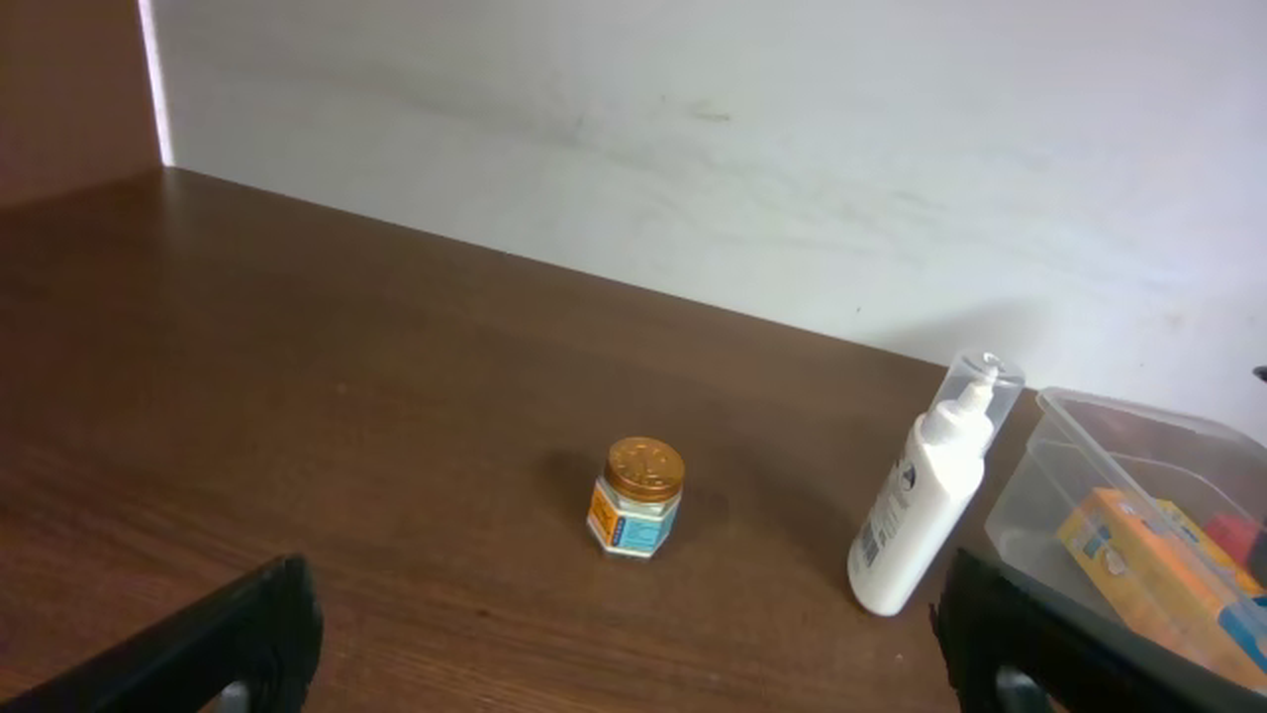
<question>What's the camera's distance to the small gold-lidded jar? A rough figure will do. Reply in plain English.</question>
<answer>The range from the camera to the small gold-lidded jar is 30 centimeters.</answer>
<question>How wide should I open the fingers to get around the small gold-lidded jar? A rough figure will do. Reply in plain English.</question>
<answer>The physical width of the small gold-lidded jar comes out to 4 centimeters.</answer>
